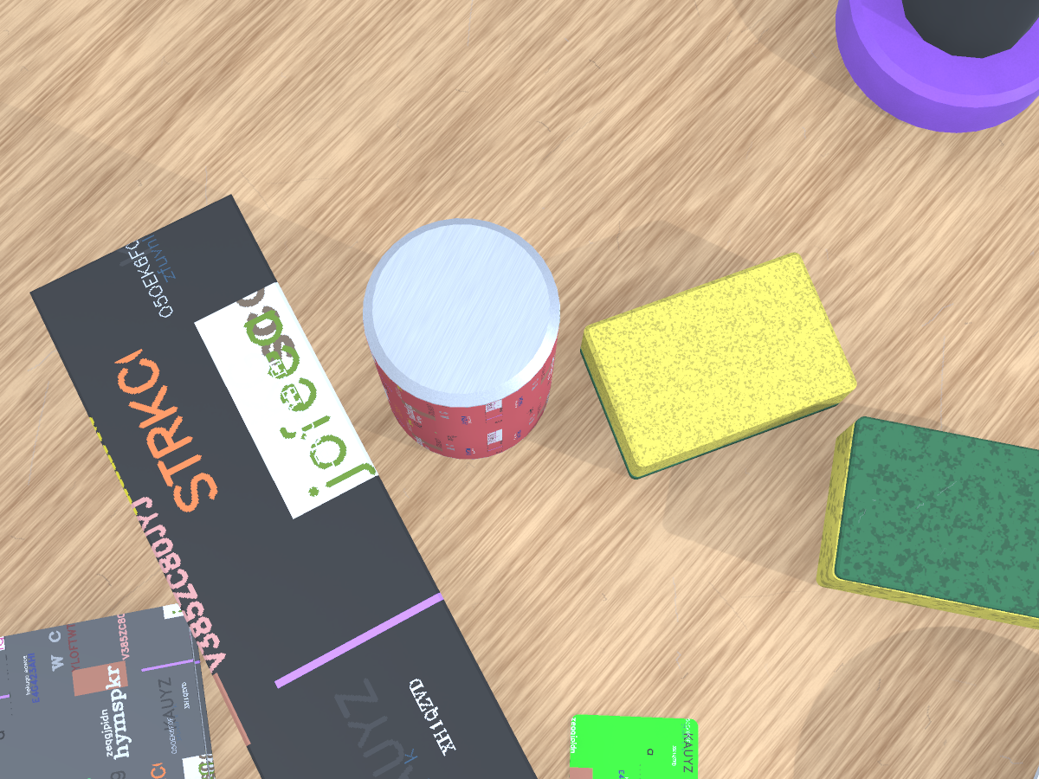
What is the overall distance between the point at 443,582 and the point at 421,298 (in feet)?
0.476

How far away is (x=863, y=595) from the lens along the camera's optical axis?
0.585 meters

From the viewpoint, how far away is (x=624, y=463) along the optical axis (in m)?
0.596

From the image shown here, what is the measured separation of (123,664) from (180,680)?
0.082ft

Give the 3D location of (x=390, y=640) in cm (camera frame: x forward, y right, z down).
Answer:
(31.8, -3.0, 5.9)

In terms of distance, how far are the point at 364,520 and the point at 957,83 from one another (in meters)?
0.404

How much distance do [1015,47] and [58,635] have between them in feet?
1.622

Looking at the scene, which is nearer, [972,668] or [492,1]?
[972,668]

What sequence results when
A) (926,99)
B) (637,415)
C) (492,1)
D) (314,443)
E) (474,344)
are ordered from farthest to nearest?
(492,1), (926,99), (637,415), (474,344), (314,443)

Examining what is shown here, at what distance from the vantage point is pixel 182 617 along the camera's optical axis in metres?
0.567

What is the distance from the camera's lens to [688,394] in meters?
0.571

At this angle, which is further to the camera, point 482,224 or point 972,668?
point 972,668

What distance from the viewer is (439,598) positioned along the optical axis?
1.052ft

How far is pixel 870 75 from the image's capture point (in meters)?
0.624

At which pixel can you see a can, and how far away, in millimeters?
[463, 335], 497 millimeters

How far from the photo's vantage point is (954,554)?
21.66 inches

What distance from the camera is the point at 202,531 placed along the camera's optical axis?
324 millimetres

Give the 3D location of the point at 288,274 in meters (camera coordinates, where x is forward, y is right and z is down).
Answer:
(0.618, -0.106, -0.053)
